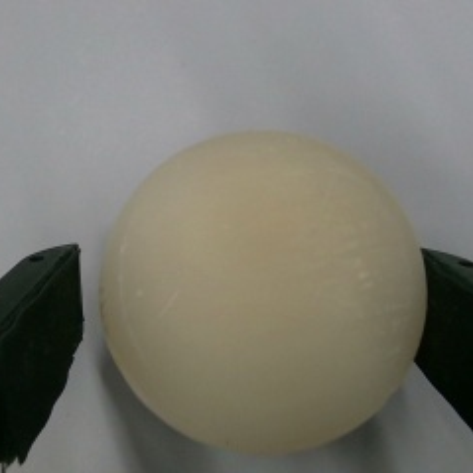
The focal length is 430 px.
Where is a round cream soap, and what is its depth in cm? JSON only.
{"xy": [263, 292], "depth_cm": 8.2}
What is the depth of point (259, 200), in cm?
8.6
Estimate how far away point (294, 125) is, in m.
0.12
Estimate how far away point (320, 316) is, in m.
0.08
